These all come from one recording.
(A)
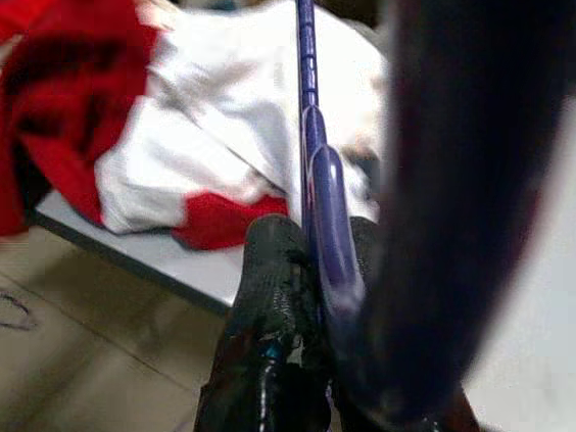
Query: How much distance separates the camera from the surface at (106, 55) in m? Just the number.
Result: 0.324
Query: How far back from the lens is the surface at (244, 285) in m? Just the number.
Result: 0.068
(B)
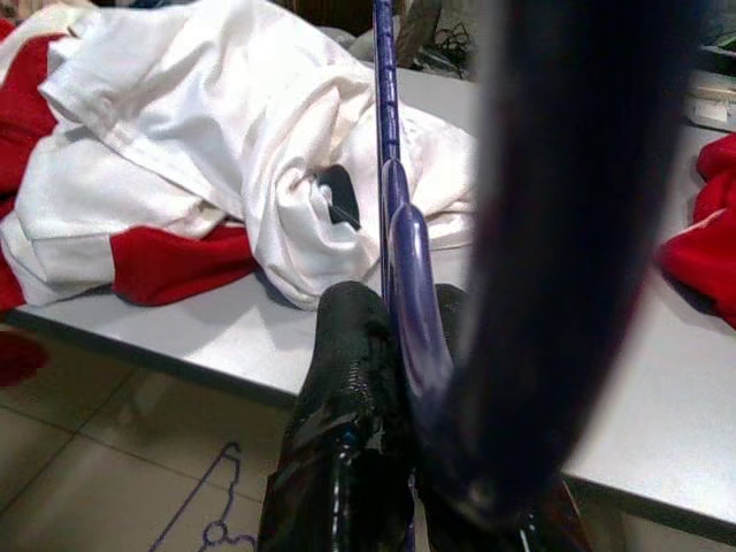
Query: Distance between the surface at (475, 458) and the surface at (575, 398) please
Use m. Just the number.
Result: 0.027
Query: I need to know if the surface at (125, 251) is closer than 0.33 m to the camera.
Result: Yes.
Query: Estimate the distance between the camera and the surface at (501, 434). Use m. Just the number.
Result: 0.067
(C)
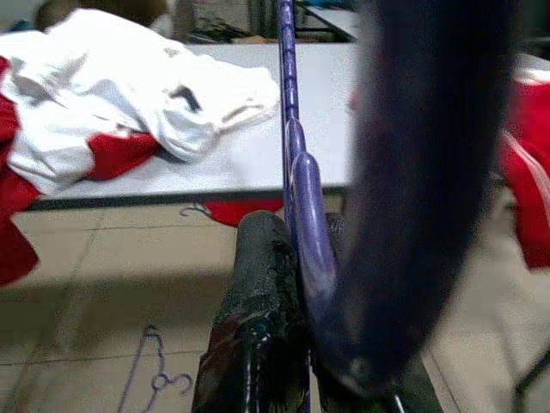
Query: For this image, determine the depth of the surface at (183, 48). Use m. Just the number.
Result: 0.510
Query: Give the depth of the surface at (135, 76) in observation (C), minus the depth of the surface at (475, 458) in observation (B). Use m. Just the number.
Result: 0.328
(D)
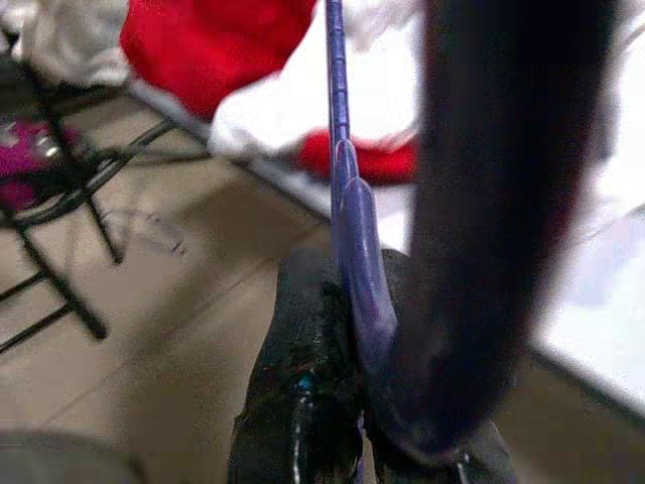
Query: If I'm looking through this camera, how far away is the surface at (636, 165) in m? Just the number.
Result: 0.205
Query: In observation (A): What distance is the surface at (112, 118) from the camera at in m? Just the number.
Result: 0.309
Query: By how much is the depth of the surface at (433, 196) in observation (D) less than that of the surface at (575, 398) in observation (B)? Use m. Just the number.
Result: 0.027
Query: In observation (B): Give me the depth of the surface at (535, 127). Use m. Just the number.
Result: 0.065
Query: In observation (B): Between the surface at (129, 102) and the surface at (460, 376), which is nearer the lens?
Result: surface at (460, 376)
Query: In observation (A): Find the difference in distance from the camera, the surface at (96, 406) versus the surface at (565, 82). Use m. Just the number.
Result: 0.848
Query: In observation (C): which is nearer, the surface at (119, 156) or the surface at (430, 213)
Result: surface at (430, 213)
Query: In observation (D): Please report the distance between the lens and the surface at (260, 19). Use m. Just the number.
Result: 0.264
